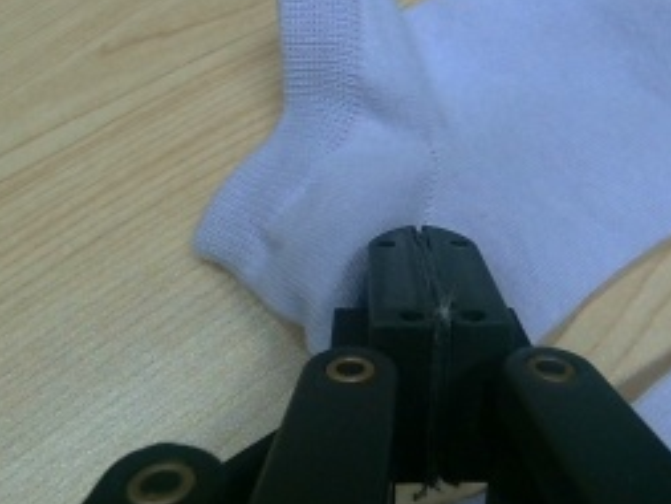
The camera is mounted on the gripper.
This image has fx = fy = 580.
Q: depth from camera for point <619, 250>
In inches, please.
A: Its depth is about 4.5 inches.
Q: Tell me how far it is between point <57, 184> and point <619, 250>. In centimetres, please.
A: Best guess: 12.2 centimetres.
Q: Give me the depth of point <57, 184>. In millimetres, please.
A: Close to 133 millimetres.
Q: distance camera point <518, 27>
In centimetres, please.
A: Depth: 13.7 centimetres.
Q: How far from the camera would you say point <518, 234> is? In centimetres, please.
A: Somewhere near 10.1 centimetres.
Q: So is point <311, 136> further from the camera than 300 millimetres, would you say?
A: nope
